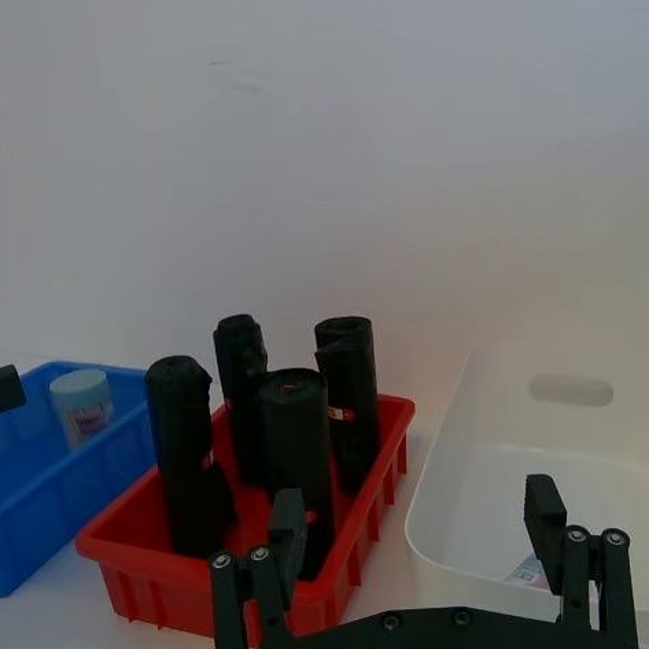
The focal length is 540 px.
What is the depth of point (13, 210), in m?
0.679
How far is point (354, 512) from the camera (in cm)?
37.2
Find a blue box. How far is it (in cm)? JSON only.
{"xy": [34, 490], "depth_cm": 39.9}
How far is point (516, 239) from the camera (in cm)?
52.4
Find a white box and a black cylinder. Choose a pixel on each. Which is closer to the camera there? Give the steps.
White box: at (619, 426), depth ≈ 51.3 cm
Black cylinder: at (292, 397), depth ≈ 33.4 cm
Compare the depths: 33.4 < 51.3
Closer to the camera: black cylinder
